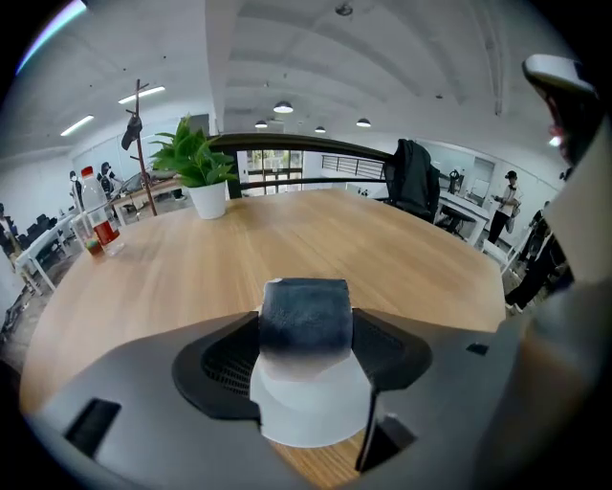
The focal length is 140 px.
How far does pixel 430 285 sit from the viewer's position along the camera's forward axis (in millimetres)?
215

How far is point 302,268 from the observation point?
0.249 metres

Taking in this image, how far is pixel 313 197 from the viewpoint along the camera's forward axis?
24.44 inches

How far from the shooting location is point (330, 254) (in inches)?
11.25

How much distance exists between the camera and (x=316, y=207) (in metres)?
0.513

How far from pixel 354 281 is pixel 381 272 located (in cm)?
6.3

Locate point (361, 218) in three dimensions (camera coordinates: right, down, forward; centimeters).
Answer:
(18.2, -8.4, 44.8)

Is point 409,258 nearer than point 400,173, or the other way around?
point 409,258

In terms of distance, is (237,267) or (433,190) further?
(433,190)

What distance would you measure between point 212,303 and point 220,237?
190mm

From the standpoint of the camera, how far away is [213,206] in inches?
14.93

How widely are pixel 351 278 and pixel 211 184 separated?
43.4 cm

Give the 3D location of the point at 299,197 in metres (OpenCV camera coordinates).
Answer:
(-0.027, -0.204, 0.611)

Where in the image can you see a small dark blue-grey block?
(306, 313)

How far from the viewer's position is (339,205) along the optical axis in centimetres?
54.8

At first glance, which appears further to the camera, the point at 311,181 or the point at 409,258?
the point at 311,181

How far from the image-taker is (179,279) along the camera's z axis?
20.2cm

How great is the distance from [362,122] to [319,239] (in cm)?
629.5
